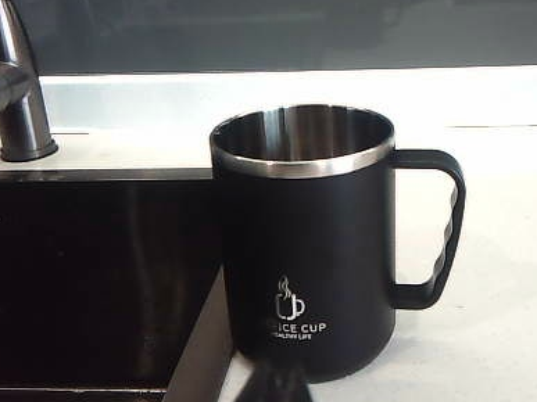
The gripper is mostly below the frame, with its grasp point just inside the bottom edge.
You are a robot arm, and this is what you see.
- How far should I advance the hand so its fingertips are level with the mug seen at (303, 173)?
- Approx. 0.146 metres.
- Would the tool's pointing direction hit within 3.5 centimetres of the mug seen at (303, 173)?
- nope
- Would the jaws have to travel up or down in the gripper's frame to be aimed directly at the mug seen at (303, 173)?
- Down.
